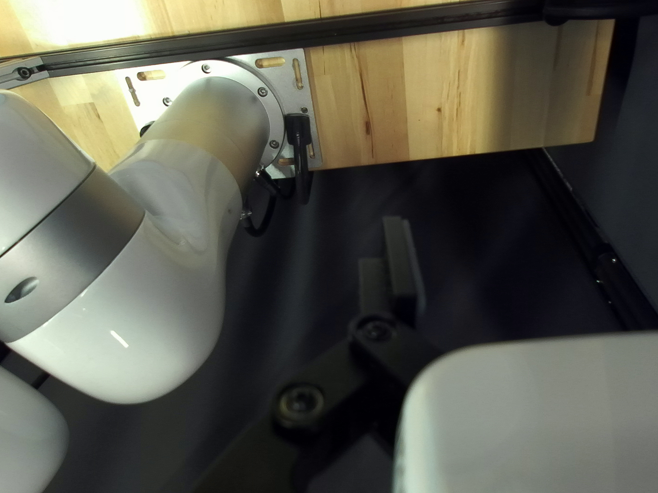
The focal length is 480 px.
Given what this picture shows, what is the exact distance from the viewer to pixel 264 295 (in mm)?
721

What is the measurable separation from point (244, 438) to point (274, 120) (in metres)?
0.435

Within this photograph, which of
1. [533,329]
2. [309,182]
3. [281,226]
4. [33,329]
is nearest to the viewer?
[33,329]

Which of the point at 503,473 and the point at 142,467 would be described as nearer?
the point at 503,473

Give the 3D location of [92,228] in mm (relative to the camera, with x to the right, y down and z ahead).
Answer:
(-115, -9, 241)

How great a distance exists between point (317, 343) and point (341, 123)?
0.291 m

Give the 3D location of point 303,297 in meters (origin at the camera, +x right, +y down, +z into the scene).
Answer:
(-0.036, 0.074, 0.706)

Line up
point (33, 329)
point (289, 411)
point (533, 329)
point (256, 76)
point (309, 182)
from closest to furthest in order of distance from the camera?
point (289, 411) < point (33, 329) < point (256, 76) < point (309, 182) < point (533, 329)

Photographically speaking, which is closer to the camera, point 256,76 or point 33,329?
point 33,329

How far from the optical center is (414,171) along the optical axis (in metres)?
0.899

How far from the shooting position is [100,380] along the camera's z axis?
0.269 meters

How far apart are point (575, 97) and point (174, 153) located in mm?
383

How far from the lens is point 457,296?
66.1 centimetres

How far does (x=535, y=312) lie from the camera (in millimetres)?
620

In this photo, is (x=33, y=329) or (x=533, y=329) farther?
(x=533, y=329)

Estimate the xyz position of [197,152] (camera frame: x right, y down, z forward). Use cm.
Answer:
(-9.2, -6.6, 34.4)

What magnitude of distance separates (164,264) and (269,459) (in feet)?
0.644

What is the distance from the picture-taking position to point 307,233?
81.3 centimetres

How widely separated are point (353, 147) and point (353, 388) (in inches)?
17.37

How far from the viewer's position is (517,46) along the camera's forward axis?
0.443 m

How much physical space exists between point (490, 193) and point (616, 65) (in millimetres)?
298

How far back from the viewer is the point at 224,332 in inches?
26.83

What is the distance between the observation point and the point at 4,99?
241mm
